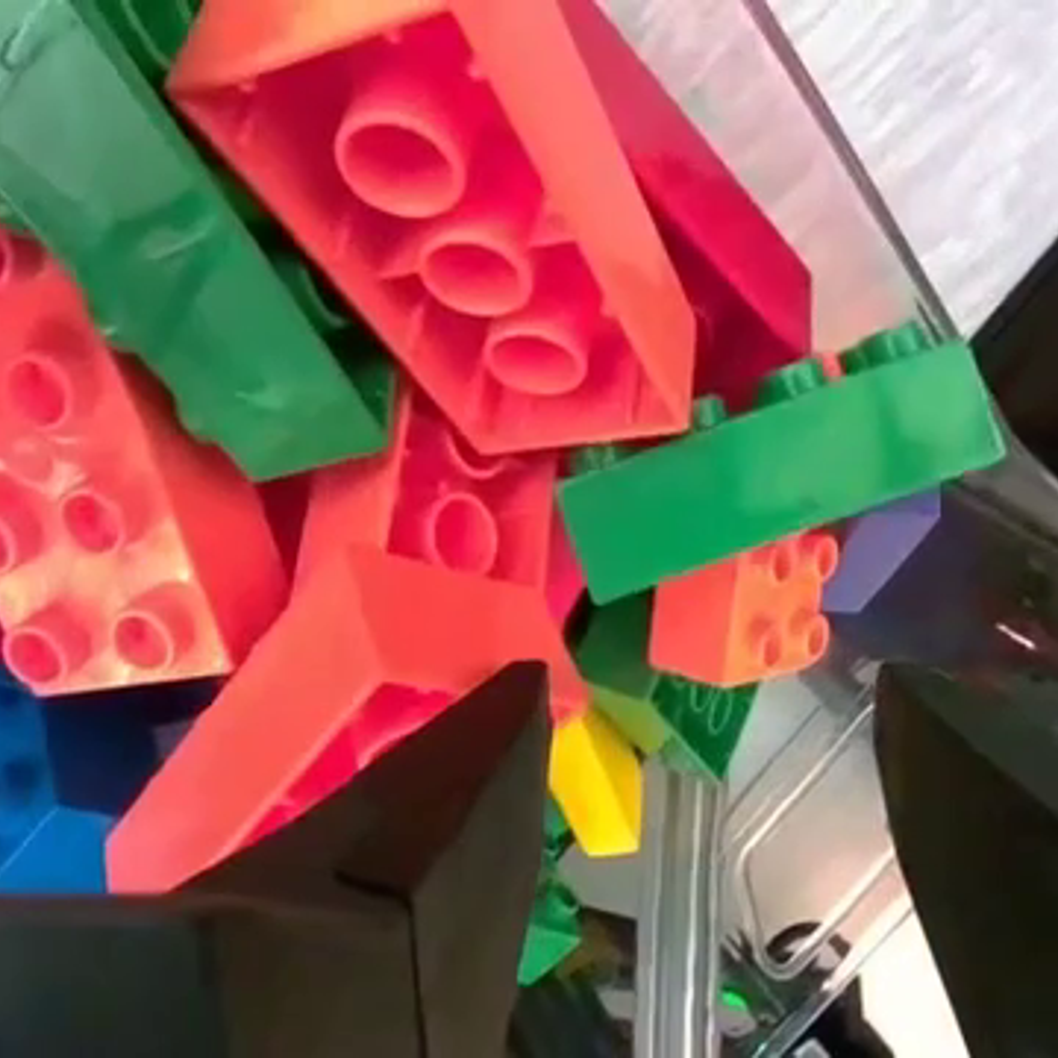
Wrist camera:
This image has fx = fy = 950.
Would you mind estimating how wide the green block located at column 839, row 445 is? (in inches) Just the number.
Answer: 0.8
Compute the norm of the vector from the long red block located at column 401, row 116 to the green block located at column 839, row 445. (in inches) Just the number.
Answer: 3.1
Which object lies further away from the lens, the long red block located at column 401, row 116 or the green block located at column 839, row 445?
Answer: green block
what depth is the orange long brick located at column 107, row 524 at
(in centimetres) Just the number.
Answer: 11.7
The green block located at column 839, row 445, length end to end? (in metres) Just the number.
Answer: 0.063
